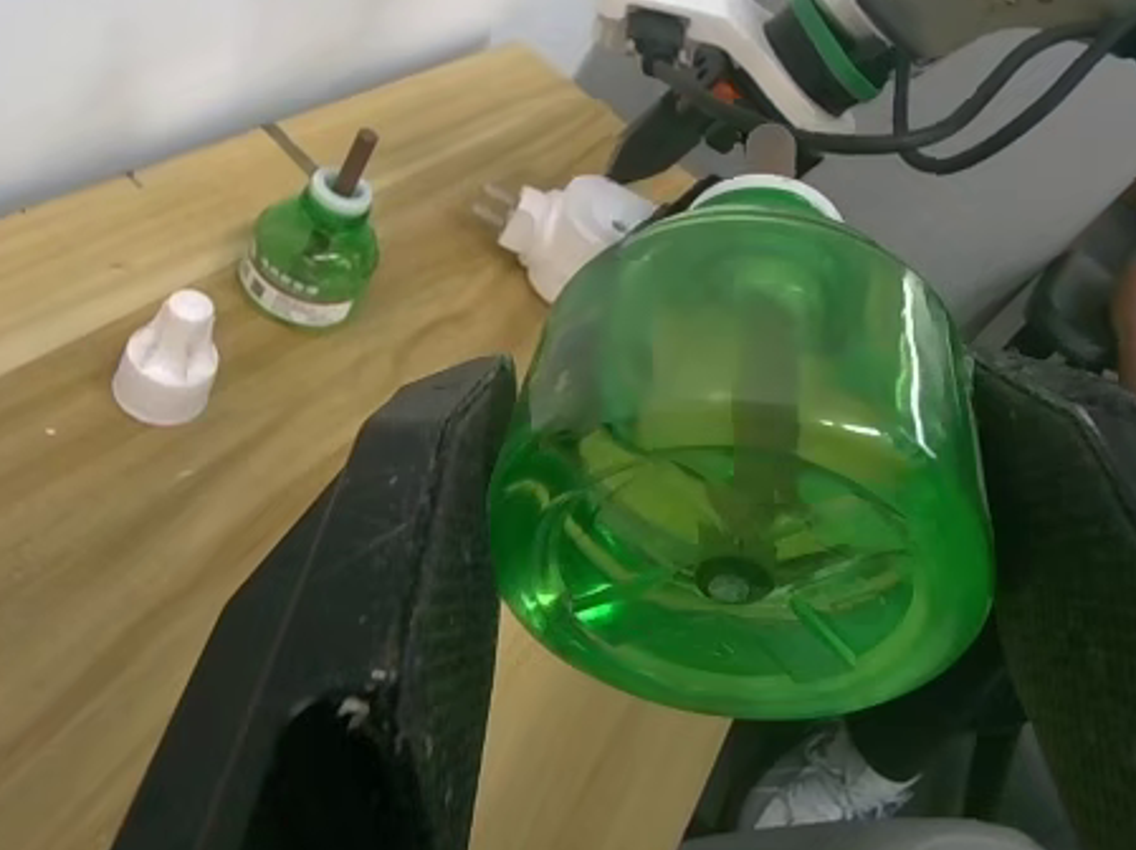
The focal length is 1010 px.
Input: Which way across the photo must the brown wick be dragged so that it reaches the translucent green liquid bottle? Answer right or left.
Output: right
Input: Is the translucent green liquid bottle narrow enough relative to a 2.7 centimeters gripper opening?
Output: no
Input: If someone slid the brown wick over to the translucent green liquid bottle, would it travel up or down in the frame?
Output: down
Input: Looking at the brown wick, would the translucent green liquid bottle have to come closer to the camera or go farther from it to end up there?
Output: farther
